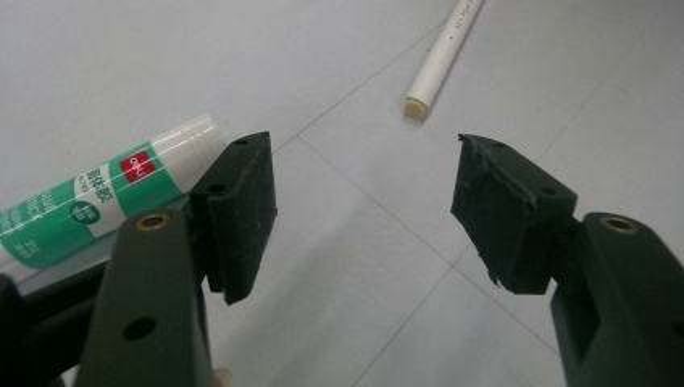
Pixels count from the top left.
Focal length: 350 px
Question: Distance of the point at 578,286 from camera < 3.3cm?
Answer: No.

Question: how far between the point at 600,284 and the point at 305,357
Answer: About 9.4cm.

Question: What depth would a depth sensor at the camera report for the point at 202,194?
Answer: About 7.6cm.

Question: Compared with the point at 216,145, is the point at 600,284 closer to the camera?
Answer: Yes.

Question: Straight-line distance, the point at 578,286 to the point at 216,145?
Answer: About 12.8cm.

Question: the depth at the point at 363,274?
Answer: About 13.7cm.

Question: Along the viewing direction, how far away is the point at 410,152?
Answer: About 16.5cm.

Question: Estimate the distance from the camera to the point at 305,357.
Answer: About 12.3cm.

